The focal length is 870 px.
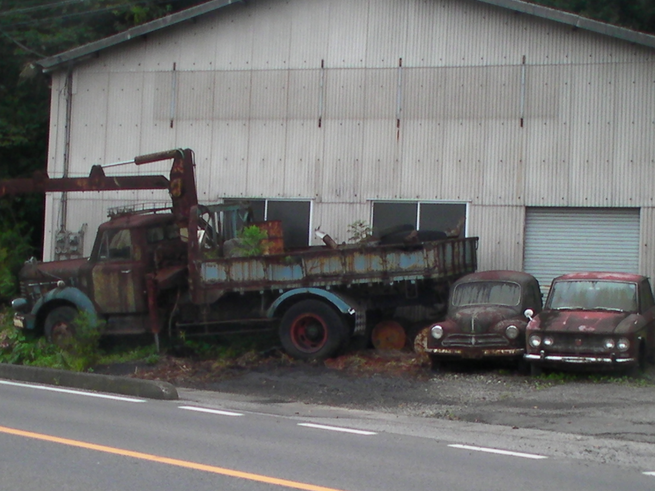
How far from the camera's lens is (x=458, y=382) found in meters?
13.5

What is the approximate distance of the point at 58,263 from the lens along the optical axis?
55.8ft

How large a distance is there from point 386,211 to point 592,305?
629cm

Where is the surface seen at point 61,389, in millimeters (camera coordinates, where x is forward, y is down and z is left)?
(13062, 2163, 3991)

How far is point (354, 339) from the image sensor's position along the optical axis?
1619 cm

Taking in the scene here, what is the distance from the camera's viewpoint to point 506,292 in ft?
49.2

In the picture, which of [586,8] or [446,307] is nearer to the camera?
[446,307]

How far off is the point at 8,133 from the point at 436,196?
13185 millimetres

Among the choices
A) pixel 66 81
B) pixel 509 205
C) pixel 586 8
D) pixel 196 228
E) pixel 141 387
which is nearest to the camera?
pixel 141 387

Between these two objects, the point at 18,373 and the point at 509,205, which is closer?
the point at 18,373

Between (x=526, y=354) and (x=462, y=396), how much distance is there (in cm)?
155

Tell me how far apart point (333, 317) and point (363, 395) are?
112 inches

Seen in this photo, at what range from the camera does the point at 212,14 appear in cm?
2067

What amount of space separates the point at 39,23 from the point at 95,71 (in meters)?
5.93

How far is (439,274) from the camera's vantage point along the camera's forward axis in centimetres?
1559

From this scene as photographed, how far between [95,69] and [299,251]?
28.2ft

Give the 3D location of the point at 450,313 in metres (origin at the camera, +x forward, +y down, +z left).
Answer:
(14.84, 1.16, -2.10)

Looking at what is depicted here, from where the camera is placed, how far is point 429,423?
34.8ft

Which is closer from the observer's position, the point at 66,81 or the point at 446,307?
the point at 446,307

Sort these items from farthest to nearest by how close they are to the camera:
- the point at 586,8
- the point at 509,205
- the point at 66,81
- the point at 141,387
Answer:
the point at 586,8
the point at 66,81
the point at 509,205
the point at 141,387

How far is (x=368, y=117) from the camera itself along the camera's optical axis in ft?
64.2

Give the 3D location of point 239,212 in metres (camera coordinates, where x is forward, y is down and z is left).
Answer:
(17.40, -0.66, 1.76)

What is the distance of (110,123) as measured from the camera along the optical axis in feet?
70.3
